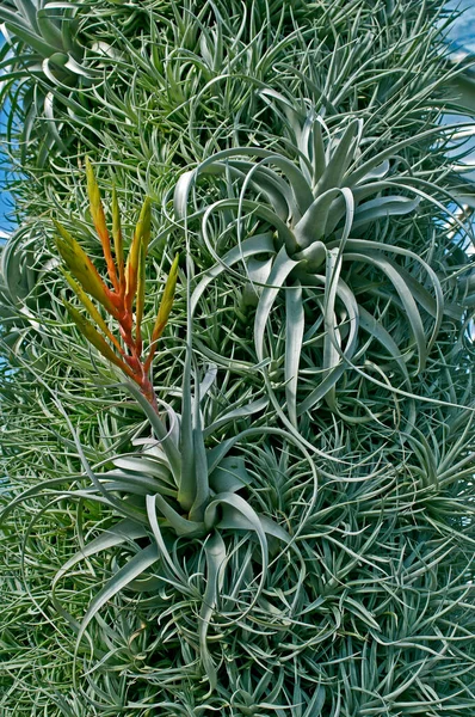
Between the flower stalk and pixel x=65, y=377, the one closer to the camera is the flower stalk.
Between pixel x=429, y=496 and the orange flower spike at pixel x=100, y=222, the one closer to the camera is the orange flower spike at pixel x=100, y=222.
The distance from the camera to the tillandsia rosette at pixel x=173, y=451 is 4.0 feet.
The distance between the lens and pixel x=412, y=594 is 4.3 feet.
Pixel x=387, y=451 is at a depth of 4.4 feet.
